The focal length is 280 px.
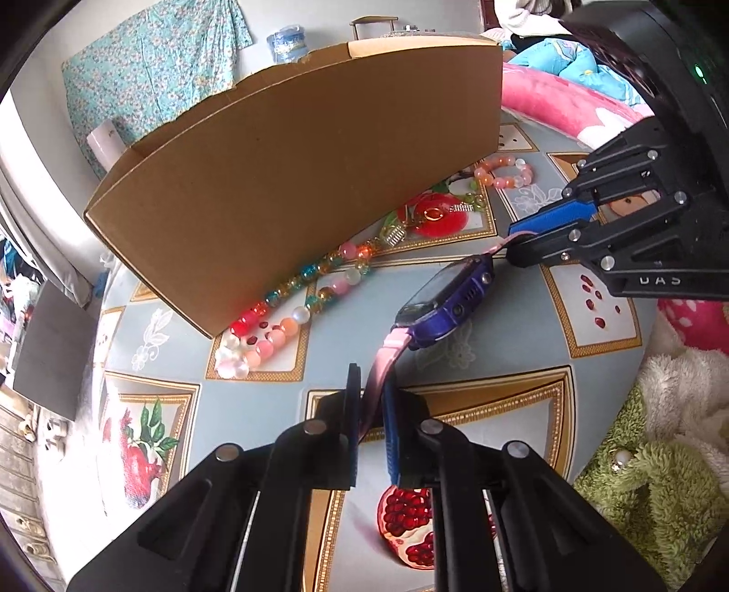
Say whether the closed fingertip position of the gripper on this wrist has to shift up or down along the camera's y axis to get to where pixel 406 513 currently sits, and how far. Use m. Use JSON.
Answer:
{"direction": "down", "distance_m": 0.055}

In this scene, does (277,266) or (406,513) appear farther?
(277,266)

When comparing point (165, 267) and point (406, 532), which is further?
point (165, 267)

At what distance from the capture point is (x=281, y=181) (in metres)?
0.139

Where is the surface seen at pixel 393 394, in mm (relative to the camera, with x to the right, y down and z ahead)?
(11, 32, 99)

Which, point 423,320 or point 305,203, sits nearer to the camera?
point 423,320

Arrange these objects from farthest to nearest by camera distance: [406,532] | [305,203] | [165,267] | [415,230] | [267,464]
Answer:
[415,230] → [305,203] → [165,267] → [406,532] → [267,464]

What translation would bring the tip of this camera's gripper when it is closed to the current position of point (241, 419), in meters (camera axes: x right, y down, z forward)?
(-0.067, 0.027, 0.004)

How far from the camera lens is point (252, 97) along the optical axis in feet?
0.313

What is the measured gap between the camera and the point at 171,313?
0.625ft

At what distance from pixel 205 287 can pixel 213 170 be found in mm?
68

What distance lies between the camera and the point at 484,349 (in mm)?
130

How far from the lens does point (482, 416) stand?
113 mm

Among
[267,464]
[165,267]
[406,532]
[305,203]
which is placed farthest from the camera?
[305,203]

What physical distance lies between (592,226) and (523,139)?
206mm

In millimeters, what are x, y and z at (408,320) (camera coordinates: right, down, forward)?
(18, 6, 116)

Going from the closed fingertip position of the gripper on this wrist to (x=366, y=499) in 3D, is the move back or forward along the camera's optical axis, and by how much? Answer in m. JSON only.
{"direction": "back", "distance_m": 0.028}

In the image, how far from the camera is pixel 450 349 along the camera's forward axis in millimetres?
134

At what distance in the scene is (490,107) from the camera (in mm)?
182

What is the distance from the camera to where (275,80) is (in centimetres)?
25.4

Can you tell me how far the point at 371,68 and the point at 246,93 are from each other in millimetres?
226

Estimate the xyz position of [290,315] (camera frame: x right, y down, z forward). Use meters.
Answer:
(-0.043, 0.005, 0.160)

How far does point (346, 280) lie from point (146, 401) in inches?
6.75

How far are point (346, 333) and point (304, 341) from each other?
2.4 centimetres

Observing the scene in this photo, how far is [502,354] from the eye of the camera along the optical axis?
0.127m

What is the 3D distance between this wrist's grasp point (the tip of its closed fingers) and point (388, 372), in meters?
0.021

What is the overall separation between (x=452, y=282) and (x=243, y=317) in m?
0.124
